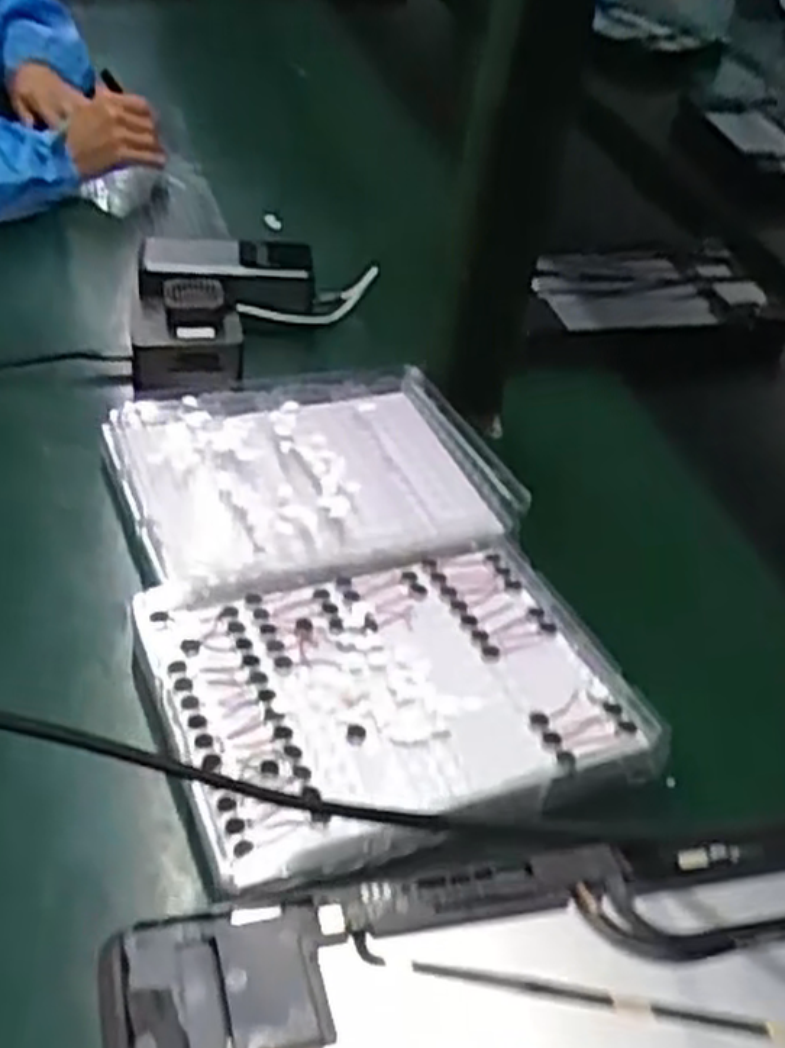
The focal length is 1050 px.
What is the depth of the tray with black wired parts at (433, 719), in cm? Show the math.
Edges: (201, 850), (653, 708)
True size: about 22.8 cm
Size in pixels = sqrt((653 - 201)^2 + (850 - 708)^2) = 474 px
Depth = focal length * true size / size in pixels = 1050 * 22.8 / 474 = 50.5 cm
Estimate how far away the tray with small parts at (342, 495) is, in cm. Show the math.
Edges: (120, 514), (495, 455)
True size: about 23.1 cm
Size in pixels = sqrt((495 - 120)^2 + (514 - 455)^2) = 380 px
Depth = focal length * true size / size in pixels = 1050 * 23.1 / 380 = 63.8 cm
